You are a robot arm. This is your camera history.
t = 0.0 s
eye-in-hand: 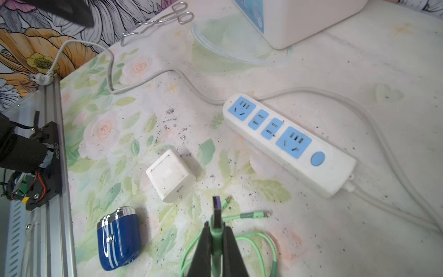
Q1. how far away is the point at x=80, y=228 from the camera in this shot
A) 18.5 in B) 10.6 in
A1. B) 10.6 in

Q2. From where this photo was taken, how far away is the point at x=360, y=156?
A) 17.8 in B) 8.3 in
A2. B) 8.3 in

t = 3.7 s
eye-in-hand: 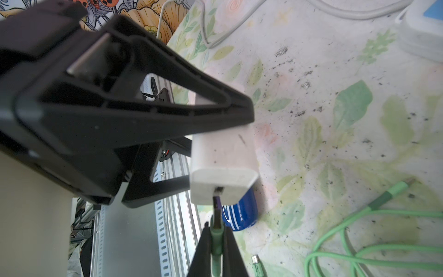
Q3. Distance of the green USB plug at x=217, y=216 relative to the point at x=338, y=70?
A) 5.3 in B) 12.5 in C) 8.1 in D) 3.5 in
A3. C) 8.1 in

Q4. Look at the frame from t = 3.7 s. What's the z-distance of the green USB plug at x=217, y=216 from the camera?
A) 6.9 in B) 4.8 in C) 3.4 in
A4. C) 3.4 in

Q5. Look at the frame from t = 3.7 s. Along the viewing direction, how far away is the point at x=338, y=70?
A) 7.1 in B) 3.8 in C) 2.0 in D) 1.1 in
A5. A) 7.1 in

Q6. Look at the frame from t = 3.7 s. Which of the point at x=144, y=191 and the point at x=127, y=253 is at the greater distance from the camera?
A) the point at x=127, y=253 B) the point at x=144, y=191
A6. A) the point at x=127, y=253

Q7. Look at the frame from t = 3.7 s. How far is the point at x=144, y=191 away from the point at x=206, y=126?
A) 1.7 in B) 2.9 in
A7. B) 2.9 in

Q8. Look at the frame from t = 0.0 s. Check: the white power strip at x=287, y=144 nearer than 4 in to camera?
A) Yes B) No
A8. B) No

